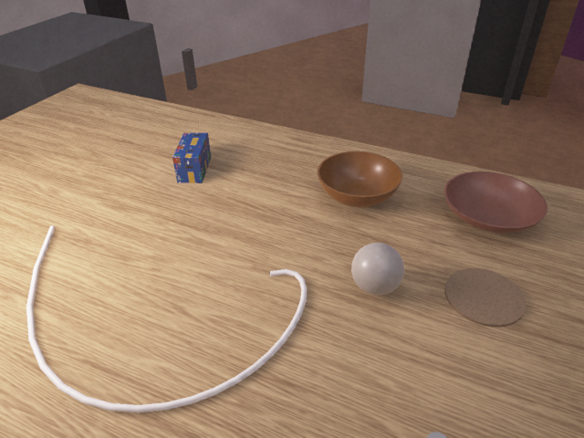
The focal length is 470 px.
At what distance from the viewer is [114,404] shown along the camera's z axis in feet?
1.51

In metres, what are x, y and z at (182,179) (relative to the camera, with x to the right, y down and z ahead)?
(-0.179, -0.065, 0.772)

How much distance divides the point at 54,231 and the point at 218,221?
0.23 meters

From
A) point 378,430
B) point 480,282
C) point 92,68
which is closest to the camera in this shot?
point 378,430

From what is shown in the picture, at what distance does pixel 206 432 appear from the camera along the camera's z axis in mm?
444

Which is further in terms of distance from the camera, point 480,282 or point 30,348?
point 480,282

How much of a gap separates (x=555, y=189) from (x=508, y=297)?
0.920ft

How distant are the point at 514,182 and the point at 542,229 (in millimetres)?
86

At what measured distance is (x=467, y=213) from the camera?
699 mm

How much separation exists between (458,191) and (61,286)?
1.881 ft

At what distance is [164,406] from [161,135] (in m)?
0.58

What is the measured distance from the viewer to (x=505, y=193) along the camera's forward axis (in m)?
0.72

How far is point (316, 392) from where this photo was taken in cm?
47.5

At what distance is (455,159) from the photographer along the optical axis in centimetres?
240.9

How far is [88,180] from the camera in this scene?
2.582ft

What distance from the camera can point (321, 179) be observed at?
0.73 metres

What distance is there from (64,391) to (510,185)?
65.3 centimetres

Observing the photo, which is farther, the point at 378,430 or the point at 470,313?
the point at 470,313

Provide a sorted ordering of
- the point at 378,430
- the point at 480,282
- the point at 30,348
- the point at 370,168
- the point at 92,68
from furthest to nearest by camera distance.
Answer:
1. the point at 92,68
2. the point at 370,168
3. the point at 480,282
4. the point at 30,348
5. the point at 378,430

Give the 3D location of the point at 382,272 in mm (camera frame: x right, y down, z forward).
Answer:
(103, 61, 538)

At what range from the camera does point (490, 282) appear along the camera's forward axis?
58.7cm

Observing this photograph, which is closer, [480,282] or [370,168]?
[480,282]

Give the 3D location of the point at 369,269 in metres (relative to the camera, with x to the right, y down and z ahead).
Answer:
(0.088, 0.058, 0.542)
